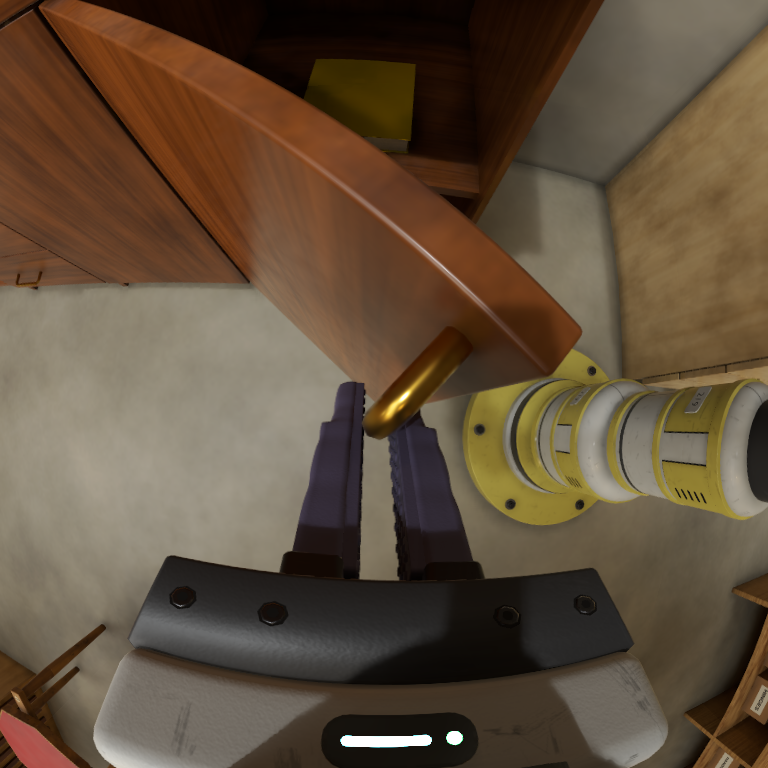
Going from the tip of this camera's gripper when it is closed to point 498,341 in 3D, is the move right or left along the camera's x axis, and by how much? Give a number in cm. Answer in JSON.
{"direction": "right", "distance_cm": 3.0}

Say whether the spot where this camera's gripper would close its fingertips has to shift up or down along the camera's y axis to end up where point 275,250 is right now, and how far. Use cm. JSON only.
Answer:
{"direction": "up", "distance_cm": 8.7}

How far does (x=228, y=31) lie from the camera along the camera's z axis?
367mm

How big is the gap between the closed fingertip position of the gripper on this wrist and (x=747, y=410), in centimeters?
38.3

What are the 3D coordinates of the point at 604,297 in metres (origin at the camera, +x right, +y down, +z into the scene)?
(0.591, -0.232, 0.894)

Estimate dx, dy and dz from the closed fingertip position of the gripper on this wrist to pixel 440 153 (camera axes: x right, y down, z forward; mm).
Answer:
(80, -318, 281)

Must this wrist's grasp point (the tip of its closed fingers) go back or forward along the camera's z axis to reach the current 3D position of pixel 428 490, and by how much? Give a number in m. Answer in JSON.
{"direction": "back", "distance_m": 0.070}

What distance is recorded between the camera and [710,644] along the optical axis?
822 millimetres

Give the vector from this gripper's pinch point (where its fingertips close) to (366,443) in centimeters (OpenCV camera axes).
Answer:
(-3.5, 12.3, 66.5)

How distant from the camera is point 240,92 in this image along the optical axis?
82 millimetres

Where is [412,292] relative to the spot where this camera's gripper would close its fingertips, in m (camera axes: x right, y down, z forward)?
(0.011, -0.032, -0.065)

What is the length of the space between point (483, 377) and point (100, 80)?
1.076 ft

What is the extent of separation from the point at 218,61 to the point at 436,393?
6.83 inches

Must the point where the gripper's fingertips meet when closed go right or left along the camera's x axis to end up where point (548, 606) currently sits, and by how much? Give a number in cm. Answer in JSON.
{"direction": "right", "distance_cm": 3.1}

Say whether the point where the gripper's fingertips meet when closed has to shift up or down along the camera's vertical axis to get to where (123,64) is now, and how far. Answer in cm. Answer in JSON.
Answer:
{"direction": "up", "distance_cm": 15.3}

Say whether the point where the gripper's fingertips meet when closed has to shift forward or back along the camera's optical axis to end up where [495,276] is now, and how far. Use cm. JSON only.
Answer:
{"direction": "back", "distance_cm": 8.8}

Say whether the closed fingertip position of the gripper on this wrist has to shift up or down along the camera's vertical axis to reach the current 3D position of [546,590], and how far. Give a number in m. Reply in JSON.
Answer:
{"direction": "down", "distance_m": 0.029}

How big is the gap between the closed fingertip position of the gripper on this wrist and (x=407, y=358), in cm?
2.7

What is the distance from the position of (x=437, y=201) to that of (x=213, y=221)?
354 mm

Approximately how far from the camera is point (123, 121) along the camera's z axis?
244 millimetres
